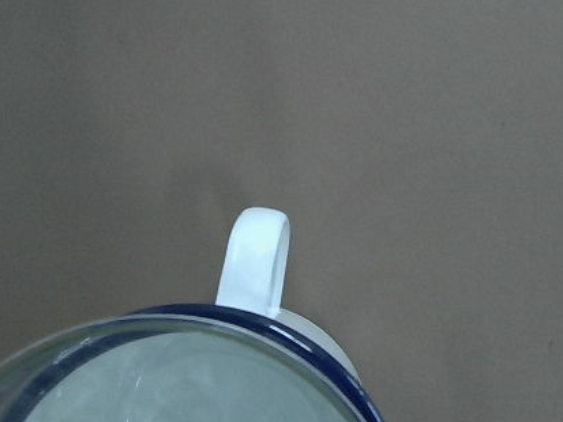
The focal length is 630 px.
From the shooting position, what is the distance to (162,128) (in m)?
0.27

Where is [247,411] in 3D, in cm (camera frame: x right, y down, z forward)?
(-0.9, 5.5, 17.6)

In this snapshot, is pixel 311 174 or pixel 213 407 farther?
pixel 311 174

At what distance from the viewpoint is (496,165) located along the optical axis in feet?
0.85

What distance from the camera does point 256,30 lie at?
272 millimetres

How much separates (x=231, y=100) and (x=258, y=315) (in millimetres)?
122

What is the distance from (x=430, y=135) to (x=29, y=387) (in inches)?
6.86

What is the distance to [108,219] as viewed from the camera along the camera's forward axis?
27.2cm

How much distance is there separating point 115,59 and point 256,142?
7.0 cm

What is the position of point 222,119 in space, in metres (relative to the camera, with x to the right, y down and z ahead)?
(-0.025, -0.039, 0.270)

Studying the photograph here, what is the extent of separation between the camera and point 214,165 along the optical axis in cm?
26.9

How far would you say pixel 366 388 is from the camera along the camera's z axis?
258 millimetres

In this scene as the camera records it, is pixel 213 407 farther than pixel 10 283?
No

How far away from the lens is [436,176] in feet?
0.85

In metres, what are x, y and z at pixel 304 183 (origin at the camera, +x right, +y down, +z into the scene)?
(0.010, -0.012, 0.265)

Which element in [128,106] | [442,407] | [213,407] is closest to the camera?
[213,407]

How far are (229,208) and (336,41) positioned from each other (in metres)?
0.08

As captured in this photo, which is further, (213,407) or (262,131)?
(262,131)

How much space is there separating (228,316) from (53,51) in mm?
167

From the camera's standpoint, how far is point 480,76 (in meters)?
0.26

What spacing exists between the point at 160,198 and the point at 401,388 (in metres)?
0.13

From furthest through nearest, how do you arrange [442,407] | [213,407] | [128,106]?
1. [128,106]
2. [442,407]
3. [213,407]

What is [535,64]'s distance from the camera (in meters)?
0.26
